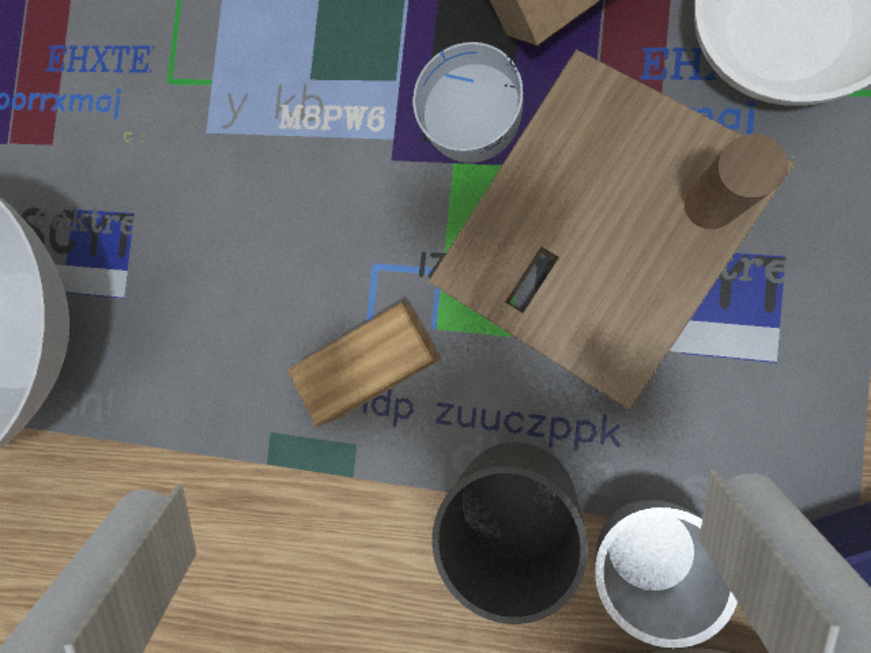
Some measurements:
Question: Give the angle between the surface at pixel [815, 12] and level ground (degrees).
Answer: 0

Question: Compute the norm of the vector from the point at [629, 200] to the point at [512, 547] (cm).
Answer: 16

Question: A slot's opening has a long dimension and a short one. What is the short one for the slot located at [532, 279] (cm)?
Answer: 1

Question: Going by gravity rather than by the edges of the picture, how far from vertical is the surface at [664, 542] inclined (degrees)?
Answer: 90

